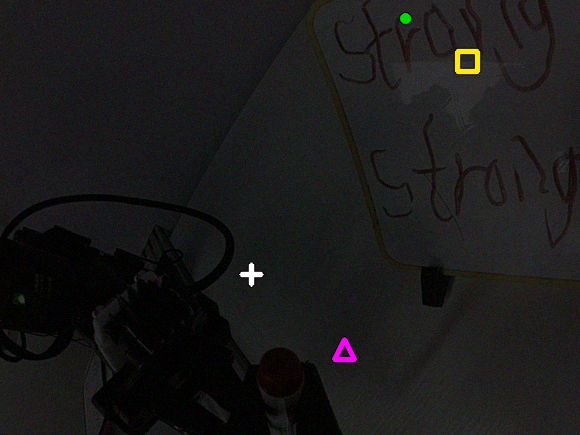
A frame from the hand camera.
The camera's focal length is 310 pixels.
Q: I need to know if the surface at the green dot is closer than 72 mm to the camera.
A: no
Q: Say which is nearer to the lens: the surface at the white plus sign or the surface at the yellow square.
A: surface at the yellow square
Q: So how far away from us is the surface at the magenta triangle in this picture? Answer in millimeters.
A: 273
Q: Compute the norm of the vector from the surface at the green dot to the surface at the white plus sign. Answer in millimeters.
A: 349
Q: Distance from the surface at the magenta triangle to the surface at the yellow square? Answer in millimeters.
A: 253
